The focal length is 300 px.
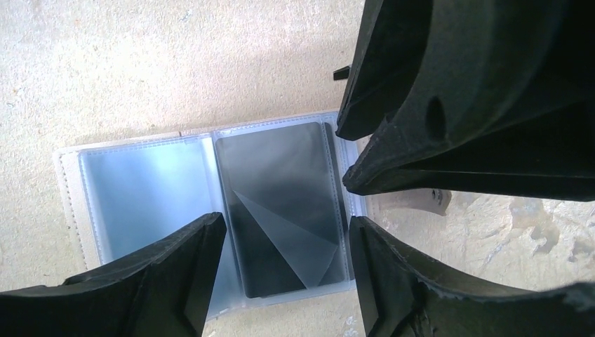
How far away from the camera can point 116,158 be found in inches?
6.06

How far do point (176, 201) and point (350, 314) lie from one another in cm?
12.2

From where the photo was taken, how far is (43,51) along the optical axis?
149 millimetres

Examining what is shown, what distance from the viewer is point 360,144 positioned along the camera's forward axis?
0.164 metres

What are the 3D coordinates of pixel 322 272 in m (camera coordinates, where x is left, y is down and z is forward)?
(-0.011, 0.053, 0.159)

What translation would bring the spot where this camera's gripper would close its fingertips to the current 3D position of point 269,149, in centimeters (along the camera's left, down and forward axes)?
(0.9, -3.5, 0.4)

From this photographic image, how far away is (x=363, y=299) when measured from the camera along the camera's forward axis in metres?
0.119

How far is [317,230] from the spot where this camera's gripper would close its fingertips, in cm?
1.9

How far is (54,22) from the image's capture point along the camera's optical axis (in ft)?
0.488

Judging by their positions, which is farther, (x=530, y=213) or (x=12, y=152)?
(x=530, y=213)

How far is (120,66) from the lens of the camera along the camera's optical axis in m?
0.155

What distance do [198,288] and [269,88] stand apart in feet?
0.352

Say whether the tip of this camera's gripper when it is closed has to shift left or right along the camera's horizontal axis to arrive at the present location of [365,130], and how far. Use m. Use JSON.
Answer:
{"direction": "right", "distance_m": 0.036}

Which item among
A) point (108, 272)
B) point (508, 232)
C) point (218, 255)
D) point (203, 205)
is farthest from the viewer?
point (508, 232)

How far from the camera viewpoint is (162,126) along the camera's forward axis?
160mm

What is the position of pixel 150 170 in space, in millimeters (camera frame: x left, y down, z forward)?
(79, 0, 155)

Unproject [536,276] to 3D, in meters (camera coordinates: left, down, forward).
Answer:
(-0.159, 0.071, 0.202)

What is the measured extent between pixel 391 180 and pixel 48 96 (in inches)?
6.71

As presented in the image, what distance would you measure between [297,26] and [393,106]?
0.083m

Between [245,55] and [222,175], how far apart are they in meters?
0.067

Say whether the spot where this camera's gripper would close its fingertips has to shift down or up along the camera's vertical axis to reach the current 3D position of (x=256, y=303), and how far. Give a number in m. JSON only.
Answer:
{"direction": "down", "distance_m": 0.047}

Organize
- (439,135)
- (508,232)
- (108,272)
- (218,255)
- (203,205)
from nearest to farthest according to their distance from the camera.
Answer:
1. (439,135)
2. (108,272)
3. (218,255)
4. (203,205)
5. (508,232)

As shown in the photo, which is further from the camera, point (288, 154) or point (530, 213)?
point (530, 213)

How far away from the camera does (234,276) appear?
0.160 metres

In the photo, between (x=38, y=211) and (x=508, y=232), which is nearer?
(x=38, y=211)

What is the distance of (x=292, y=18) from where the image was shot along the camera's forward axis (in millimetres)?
166

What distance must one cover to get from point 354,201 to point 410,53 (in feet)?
0.295
